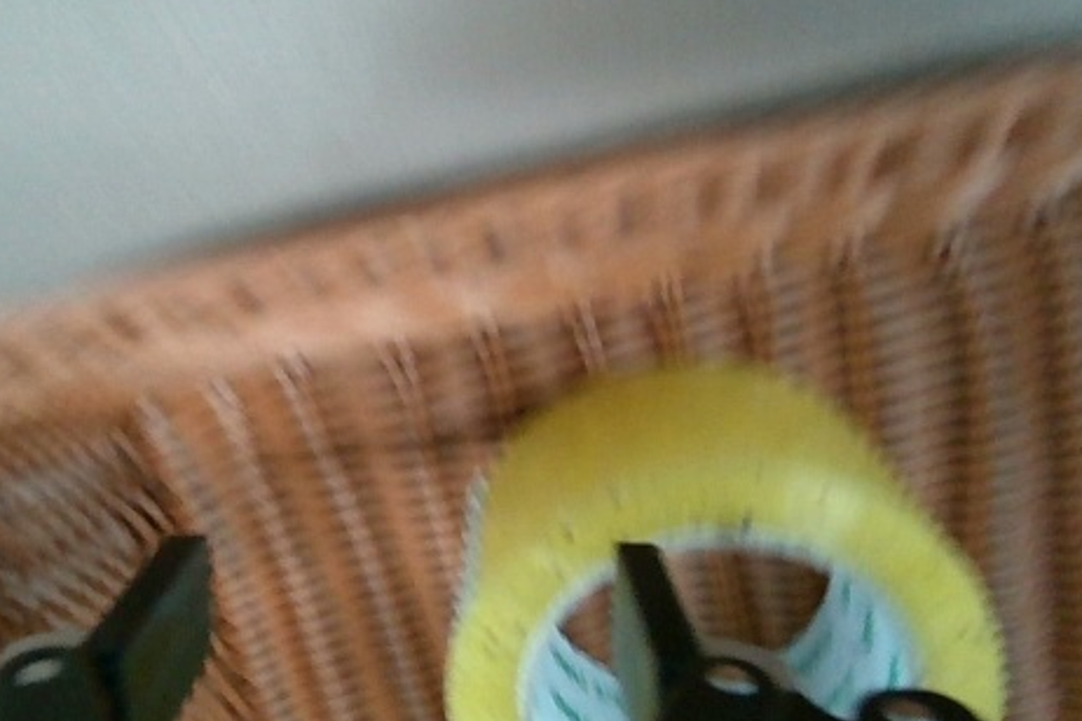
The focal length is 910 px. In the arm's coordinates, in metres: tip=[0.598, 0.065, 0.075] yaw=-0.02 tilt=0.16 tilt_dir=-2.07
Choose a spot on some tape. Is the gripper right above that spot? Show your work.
Tape: at (687, 457)
Spot straight below the gripper: (447, 452)
Gap right in the picture ≈ 0.052 m
Gap up in the picture ≈ 0.021 m
Picture right, in the arm's axes = (cos(yaw), sin(yaw)) = (cos(-0.02), sin(-0.02)) = (1.000, -0.020)
Picture up, in the arm's axes = (-sin(yaw), cos(yaw)) = (0.020, 1.000)
Move = gap right × picture right + gap up × picture up = 0.052 × (1.000, -0.020) + 0.021 × (0.020, 1.000) = (0.052, 0.020) m
New position = tip + move = (0.598, 0.065) + (0.052, 0.020) = (0.650, 0.085) m
Length of the move = √(0.052² + 0.020²) = 0.056 m
Lined up (within 0.02 m)? 0.056 ≥ 0.02, so no
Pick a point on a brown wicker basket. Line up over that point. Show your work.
Brown wicker basket: at (973, 256)
Spot straight below the gripper: (447, 452)
Gap right in the picture ≈ 0.122 m
Gap up in the picture ≈ 0.051 m
Picture right, in the arm's axes = (cos(yaw), sin(yaw)) = (cos(-0.02), sin(-0.02)) = (1.000, -0.020)
Picture up, in the arm's axes = (-sin(yaw), cos(yaw)) = (0.020, 1.000)
Move = gap right × picture right + gap up × picture up = 0.122 × (1.000, -0.020) + 0.051 × (0.020, 1.000) = (0.123, 0.049) m
New position = tip + move = (0.598, 0.065) + (0.123, 0.049) = (0.721, 0.114) m
Length of the move = √(0.123² + 0.049²) = 0.132 m
Lined up to begin with (within 0.02 m)? 0.132 ≥ 0.02, so no
